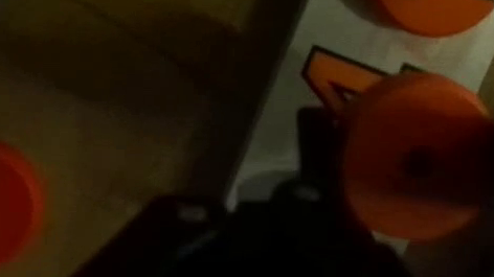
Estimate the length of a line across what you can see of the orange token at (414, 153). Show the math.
Actual size ≈ 3.6 cm
Edge pixels: (405, 239), (424, 73)
Size in pixels = √((424 − 405)² + (239 − 73)²) = 167 px
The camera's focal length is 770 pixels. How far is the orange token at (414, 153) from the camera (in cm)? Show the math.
Depth = focal length × actual size / size in pixels = 770 × 3.6 / 167 = 16.6 cm
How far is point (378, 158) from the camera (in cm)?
16.1
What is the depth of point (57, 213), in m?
0.223
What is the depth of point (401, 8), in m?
0.199
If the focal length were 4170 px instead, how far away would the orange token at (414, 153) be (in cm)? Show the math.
Depth = focal length × actual size / size in pixels = 4170 × 3.6 / 167 = 89.9 cm
